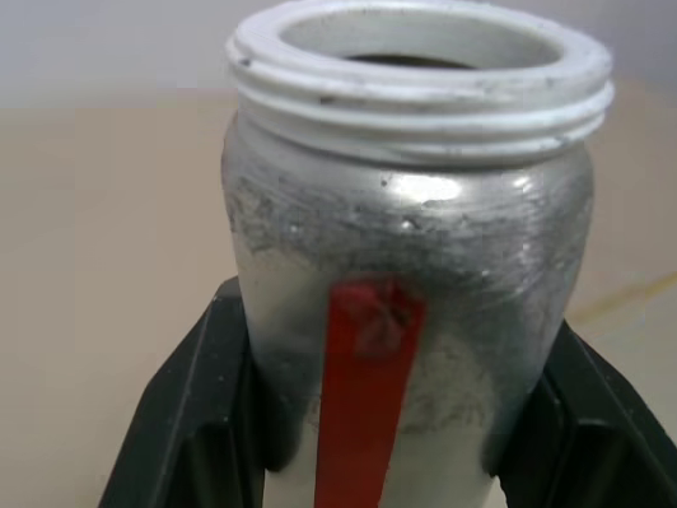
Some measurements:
Could you estimate how far pixel (285, 243) is from the camera?
=> 0.056 meters
How far would I have to move to get from pixel (580, 157) to pixel (546, 152) in a straight line?
=> 0.012 meters
Checking: how far is pixel (546, 152) from my camera right now?
=> 0.054 meters
From pixel (284, 107), how far is pixel (256, 107)?
=> 0.004 meters
Camera distance of pixel (256, 107)?
=> 0.055 meters
What's the depth to pixel (284, 107)?
=> 0.052 meters
